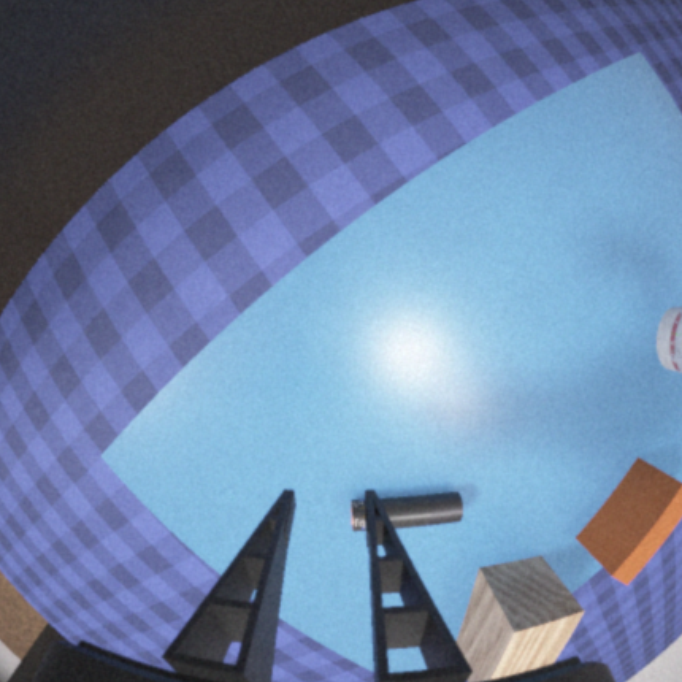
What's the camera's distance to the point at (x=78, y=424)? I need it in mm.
~205 millimeters
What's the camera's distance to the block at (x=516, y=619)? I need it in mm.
~166 millimeters
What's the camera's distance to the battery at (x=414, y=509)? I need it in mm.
~197 millimeters
